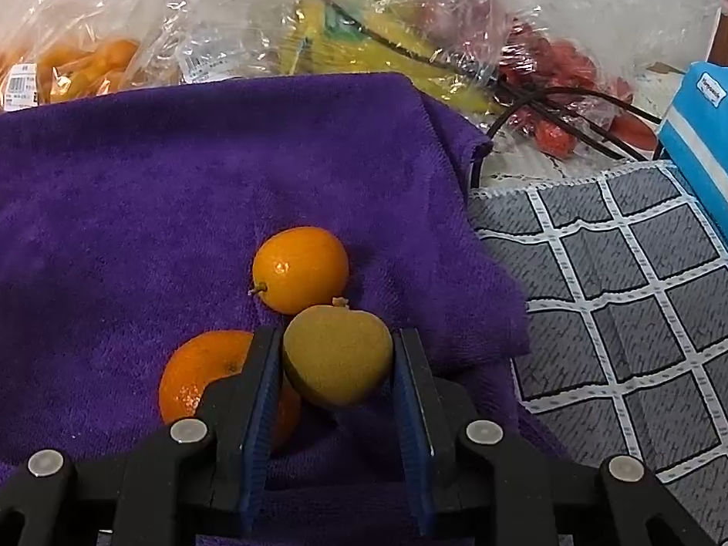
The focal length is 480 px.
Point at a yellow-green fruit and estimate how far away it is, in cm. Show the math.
Pixel: (337, 355)
Edge pixels: (285, 359), (392, 349)
Size in the image = √((392 − 285)² + (359 − 349)²) = 107 px
Physical size ≈ 2.6 cm
Distance = focal length × physical size ÷ size in the image = 480 × 2.6 ÷ 107 = 11.7 cm
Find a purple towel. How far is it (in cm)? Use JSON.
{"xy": [143, 199], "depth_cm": 22.4}
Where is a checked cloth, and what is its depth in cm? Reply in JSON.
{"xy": [636, 276], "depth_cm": 17.9}
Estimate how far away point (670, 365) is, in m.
0.147
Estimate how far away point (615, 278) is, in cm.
18.1
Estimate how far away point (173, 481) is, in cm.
6.4
